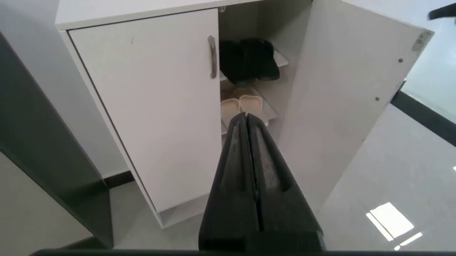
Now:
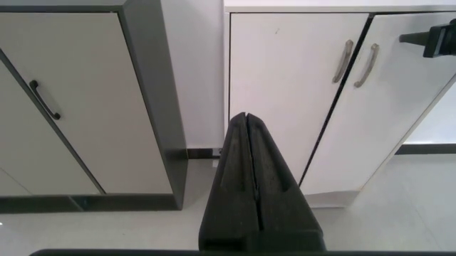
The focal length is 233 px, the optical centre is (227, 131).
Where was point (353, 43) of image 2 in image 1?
[214, 37]
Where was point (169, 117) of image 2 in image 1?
[60, 154]
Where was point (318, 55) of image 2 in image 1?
[185, 56]
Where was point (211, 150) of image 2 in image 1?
[130, 172]
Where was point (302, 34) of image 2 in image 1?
[159, 39]
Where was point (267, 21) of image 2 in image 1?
[115, 33]
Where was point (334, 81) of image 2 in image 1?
[212, 76]
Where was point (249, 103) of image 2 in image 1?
[134, 119]
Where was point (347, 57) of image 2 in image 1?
[214, 52]
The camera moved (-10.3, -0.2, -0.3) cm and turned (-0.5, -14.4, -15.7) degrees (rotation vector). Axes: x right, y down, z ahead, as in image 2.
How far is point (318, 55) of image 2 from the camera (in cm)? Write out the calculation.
In image 1: (185, 56)
Lens distortion: small
With the camera's turn undone = (185, 56) rotated by (0.5, 14.4, 15.7) degrees = (265, 53)
Shift in x = 265 − 318 = -53 px
Pixels from centre = 265 − 227 = 38 px
Depth = (focal length × move right − pixels from centre × move ahead) ÷ shift = (233 × (-10.3) − 38 × (-0.3)) ÷ (-53) = (-2399.9 − (-11.4)) ÷ (-53) = -2388.5 ÷ (-53) = 45.1 cm
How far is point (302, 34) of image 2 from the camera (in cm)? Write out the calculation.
In image 1: (159, 39)
Lens distortion: small
With the camera's turn undone = (159, 39) rotated by (0.5, 14.4, 15.7) degrees = (245, 32)
Shift in x = 245 − 302 = -57 px
Pixels from centre = 245 − 227 = 18 px
Depth = (focal length × move right − pixels from centre × move ahead) ÷ shift = (233 × (-10.3) − 18 × (-0.3)) ÷ (-57) = (-2399.9 − (-5.4)) ÷ (-57) = -2394.5 ÷ (-57) = 42.0 cm
